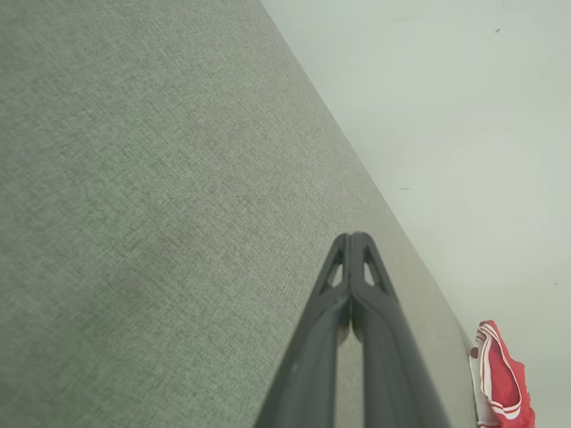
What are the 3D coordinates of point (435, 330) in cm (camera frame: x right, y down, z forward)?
(22.6, 17.7, 46.4)

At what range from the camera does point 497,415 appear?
44.2 centimetres

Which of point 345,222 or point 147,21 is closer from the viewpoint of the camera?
point 147,21

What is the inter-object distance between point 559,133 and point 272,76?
0.513m

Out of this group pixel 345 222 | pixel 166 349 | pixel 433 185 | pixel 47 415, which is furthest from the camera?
pixel 433 185

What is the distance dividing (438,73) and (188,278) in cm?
53.2

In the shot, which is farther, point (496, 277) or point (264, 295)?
point (496, 277)

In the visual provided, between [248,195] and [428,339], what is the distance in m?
0.334

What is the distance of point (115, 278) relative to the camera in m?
0.158

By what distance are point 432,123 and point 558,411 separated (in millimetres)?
1000

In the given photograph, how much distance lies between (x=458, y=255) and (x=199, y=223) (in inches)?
25.53

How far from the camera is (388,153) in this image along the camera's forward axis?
0.611 m

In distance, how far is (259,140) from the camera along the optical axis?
288 millimetres

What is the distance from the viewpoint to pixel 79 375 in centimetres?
13.6

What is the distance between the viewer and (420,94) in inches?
21.60

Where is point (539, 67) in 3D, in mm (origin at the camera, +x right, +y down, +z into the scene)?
(409, -242, 481)

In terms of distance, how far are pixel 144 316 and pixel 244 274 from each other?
6.4 cm

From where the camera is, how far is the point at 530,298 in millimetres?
688

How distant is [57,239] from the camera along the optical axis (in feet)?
0.486

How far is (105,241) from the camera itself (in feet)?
0.527

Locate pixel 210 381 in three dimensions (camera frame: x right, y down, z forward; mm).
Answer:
(-37, 84, 170)

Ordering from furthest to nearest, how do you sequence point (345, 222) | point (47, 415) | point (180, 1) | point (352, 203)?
1. point (352, 203)
2. point (345, 222)
3. point (180, 1)
4. point (47, 415)

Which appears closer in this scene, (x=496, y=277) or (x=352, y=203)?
(x=352, y=203)
